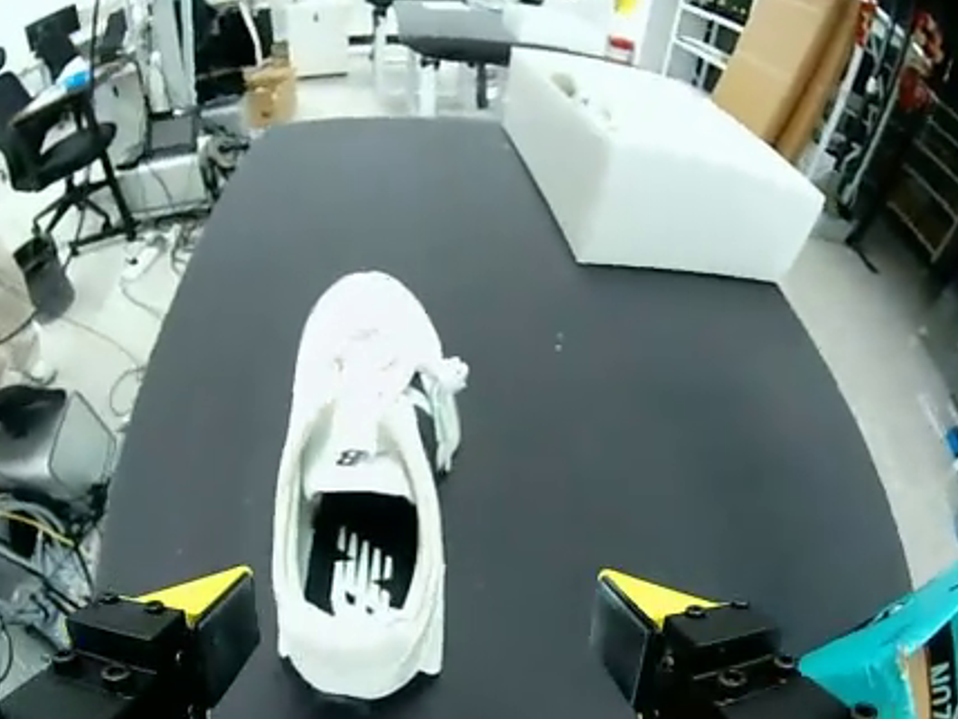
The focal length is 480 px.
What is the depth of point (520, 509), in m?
0.30
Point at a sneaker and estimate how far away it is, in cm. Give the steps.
Location: (357, 478)
Endpoints: (278, 480), (436, 493)
Size in pixels = sqrt((436 - 278)^2 + (493 - 480)^2) = 159 px
Actual size: about 7.2 cm
Distance = focal length * actual size / size in pixels = 480 * 7.2 / 159 = 21.7 cm
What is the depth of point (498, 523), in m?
0.30
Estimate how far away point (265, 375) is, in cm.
35.5
